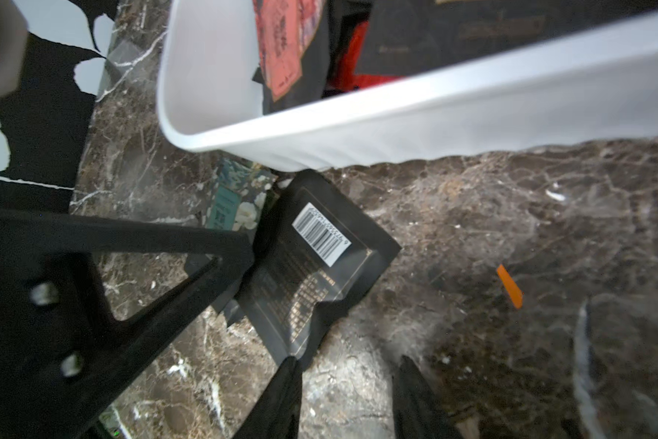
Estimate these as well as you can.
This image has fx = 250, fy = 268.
Input: How far should the end effector advance along its axis to be level with the orange scrap, in inches?
Output: 0.5 inches
Input: Looking at the gripper, is the orange scrap off to its left or its right?
Output: right
Input: What's the gripper-frame vertical offset between the gripper's line and the orange scrap, in inches?
Output: up by 1.0 inches
